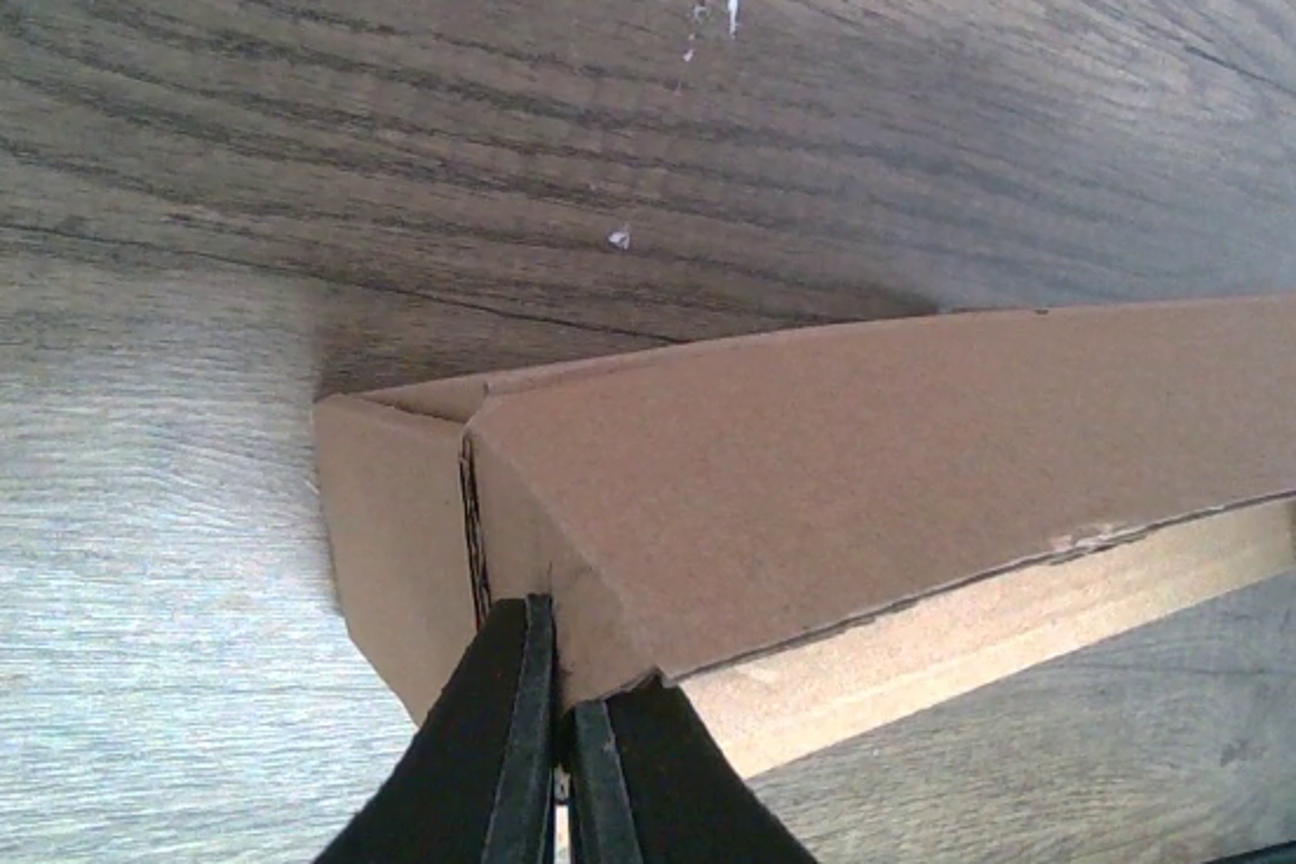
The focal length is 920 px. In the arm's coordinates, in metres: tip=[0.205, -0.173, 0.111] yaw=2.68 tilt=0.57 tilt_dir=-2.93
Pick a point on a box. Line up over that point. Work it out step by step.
Box: pixel (829, 529)
Where the gripper would land: (423, 527)
Gap right in the image ≈ 0.018 m
Gap up in the image ≈ 0.016 m
Image right, in the arm's axes = (cos(yaw), sin(yaw)) = (cos(2.68), sin(2.68)) = (-0.895, 0.445)
Image up, in the arm's axes = (-sin(yaw), cos(yaw)) = (-0.445, -0.895)
Move = gap right * image right + gap up * image up = 0.018 * (-0.895, 0.445) + 0.016 * (-0.445, -0.895) = (-0.023, -0.006) m
Target = tip + move = (0.205, -0.173) + (-0.023, -0.006) = (0.182, -0.179) m
Length of the move = sqrt((-0.023)^2 + (-0.006)^2) = 0.024 m
Lined up already (within 0.02 m)? 0.024 >= 0.02, so no
